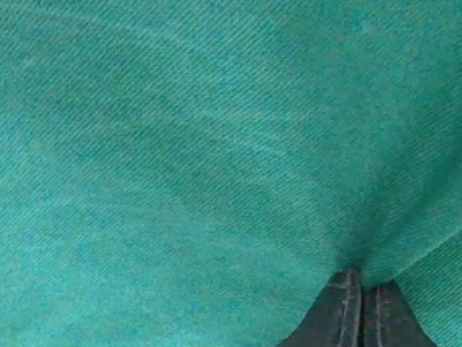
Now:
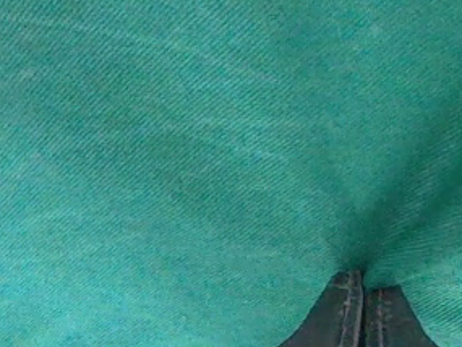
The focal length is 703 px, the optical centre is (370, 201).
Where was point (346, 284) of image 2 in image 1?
on the gripper
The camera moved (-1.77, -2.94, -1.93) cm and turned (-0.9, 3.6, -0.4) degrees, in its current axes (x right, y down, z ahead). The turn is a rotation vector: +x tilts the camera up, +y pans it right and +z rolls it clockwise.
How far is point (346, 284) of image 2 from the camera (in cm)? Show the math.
Match in image 1: it moves with the camera, so can't triangulate
Depth ≈ 13.0 cm
